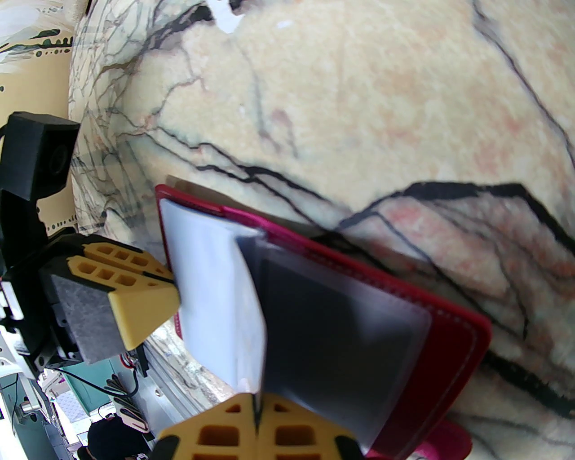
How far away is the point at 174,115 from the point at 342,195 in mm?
99

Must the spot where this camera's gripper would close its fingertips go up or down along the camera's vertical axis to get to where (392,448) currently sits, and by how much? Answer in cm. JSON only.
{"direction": "down", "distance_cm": 2.4}

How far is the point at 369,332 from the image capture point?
7.4cm

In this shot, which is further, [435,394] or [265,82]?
[265,82]

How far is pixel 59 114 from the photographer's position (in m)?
0.465

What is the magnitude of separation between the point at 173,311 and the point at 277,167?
0.102 m

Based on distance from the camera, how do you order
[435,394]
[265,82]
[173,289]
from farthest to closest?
[173,289], [265,82], [435,394]

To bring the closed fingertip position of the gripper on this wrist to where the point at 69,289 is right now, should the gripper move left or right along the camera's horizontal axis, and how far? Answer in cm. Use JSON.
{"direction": "left", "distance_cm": 9.5}

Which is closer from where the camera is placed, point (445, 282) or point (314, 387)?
point (445, 282)

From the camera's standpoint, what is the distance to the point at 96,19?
23.9 cm

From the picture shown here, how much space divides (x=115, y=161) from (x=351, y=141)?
214 millimetres

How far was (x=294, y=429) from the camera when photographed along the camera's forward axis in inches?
2.65

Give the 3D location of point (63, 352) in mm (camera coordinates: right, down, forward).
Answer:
(-117, 71, 138)

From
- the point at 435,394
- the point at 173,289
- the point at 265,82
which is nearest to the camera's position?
the point at 435,394

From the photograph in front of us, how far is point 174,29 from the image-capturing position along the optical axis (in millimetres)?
123

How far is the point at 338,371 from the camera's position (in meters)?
0.085

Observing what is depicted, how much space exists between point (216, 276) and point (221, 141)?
0.182ft

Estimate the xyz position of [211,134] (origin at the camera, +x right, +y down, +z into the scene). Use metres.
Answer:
(-0.020, -0.040, 0.118)

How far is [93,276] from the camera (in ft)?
0.438

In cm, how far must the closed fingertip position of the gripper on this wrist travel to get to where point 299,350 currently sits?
1.6

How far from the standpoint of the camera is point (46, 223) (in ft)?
1.660

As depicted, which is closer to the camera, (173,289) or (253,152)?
(253,152)

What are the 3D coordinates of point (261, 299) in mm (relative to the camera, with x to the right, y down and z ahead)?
(1, 23, 105)

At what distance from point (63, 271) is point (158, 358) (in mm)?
178

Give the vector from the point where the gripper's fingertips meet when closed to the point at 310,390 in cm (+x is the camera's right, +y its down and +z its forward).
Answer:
(1.6, 0.8, 0.6)

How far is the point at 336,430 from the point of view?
6.1 centimetres

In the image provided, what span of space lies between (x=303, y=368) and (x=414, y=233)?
2.36 inches
